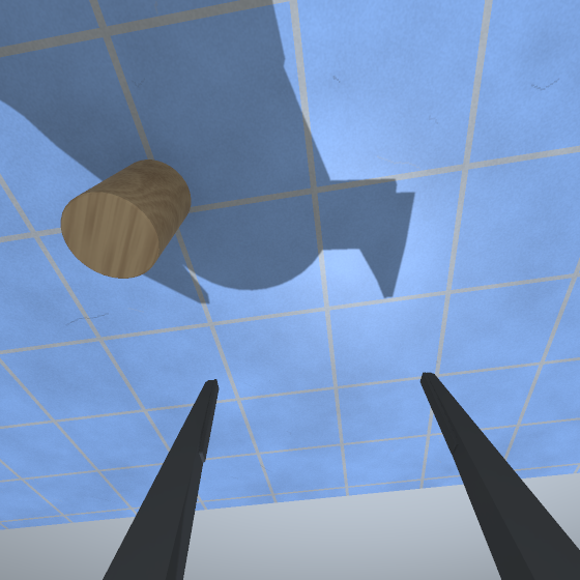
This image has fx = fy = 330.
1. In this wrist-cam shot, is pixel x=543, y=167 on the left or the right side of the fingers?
Right
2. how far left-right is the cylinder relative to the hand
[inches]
1.9 inches to the left
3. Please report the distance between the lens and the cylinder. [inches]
3.1 inches
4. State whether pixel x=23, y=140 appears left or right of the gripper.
Left
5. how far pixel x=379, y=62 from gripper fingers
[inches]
3.9 inches
